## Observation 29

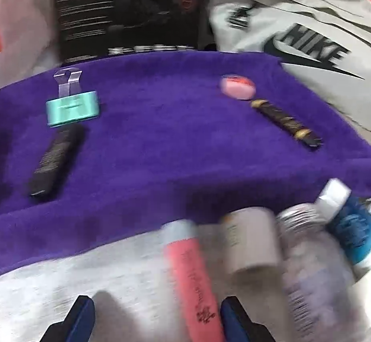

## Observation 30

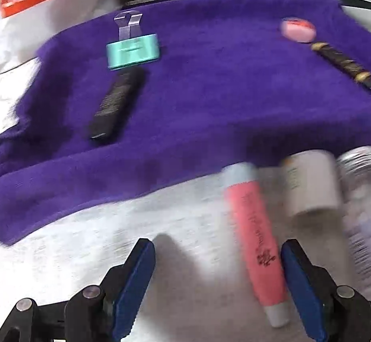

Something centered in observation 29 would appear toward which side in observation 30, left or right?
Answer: right
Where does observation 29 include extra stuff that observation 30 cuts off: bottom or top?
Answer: top
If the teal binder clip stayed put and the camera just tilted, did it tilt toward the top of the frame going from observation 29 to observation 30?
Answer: no
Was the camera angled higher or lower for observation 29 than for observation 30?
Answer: higher
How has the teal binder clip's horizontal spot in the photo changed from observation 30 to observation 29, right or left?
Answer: left
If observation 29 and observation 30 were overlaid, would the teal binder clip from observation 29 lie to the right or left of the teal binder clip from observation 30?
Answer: left
